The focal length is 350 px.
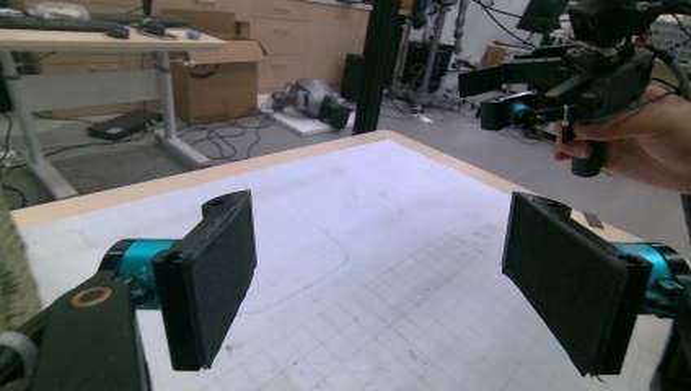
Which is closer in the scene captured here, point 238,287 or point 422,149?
point 238,287

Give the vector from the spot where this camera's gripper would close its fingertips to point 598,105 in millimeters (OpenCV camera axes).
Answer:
(165, -68, 129)

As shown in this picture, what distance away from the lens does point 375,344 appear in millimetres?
291

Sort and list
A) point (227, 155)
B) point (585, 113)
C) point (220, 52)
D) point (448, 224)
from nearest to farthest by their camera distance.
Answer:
1. point (585, 113)
2. point (448, 224)
3. point (227, 155)
4. point (220, 52)

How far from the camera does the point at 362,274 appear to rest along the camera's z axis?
36.3 centimetres

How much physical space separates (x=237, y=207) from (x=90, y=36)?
1.493 meters

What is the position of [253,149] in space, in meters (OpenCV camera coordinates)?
(-0.537, -0.266, 2.088)

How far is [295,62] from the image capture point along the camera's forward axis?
2931 mm

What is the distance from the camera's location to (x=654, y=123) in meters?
0.261

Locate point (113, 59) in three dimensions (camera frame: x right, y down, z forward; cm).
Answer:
(-123.0, -71.7, 186.3)

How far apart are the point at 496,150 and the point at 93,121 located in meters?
2.715

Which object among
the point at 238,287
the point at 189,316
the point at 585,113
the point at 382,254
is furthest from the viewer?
the point at 382,254

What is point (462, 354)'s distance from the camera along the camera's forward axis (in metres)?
0.294

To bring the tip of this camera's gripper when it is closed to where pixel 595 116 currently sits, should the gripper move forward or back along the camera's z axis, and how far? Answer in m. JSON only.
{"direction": "forward", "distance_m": 0.129}

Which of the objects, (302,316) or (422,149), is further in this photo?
(422,149)

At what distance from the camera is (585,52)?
0.274 meters

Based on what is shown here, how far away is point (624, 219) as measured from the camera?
1.985 meters

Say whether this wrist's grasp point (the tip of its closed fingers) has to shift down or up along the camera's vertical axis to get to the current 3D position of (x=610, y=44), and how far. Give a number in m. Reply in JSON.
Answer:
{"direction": "up", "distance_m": 0.119}

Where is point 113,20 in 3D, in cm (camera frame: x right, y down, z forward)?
(-92.0, -69.2, 139.2)

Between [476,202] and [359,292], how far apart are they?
11.15 inches

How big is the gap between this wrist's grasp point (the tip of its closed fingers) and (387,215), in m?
0.359

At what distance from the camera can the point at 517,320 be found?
13.29 inches

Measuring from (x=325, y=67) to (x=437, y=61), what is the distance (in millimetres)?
1211

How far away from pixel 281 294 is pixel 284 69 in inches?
110.74

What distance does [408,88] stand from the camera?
11.733ft

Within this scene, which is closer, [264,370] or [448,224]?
[264,370]

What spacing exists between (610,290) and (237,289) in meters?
0.079
